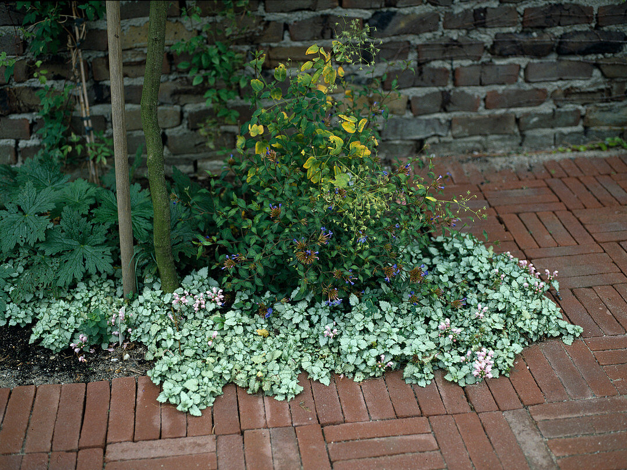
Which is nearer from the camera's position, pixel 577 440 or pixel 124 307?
pixel 577 440

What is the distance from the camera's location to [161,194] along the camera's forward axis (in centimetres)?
258

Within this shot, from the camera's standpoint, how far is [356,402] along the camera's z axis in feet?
7.62

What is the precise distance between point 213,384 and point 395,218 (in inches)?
51.1

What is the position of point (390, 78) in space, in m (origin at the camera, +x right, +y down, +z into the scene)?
(0.56, -1.14, 3.80)

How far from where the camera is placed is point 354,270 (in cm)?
272

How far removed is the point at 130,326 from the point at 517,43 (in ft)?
10.8

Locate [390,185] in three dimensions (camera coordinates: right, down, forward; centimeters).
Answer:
(37, -24, 252)

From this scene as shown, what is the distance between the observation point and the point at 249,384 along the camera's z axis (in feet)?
7.75

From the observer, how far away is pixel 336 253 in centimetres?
261

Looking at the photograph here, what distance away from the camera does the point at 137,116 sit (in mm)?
3652

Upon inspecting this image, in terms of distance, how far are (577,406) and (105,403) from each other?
2070 mm

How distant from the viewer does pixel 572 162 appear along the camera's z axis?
4.06 meters

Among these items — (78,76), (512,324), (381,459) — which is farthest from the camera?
(78,76)

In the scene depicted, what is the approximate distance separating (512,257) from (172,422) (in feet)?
6.95

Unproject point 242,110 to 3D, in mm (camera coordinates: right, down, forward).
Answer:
(-510, -891, 3725)

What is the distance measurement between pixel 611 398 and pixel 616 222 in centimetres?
155

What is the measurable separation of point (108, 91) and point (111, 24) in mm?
1329

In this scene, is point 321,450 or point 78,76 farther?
point 78,76

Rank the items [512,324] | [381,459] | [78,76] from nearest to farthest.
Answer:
[381,459] → [512,324] → [78,76]

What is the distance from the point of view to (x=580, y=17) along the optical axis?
379 cm

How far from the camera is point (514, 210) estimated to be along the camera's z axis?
11.8 feet

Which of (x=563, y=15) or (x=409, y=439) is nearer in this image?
(x=409, y=439)
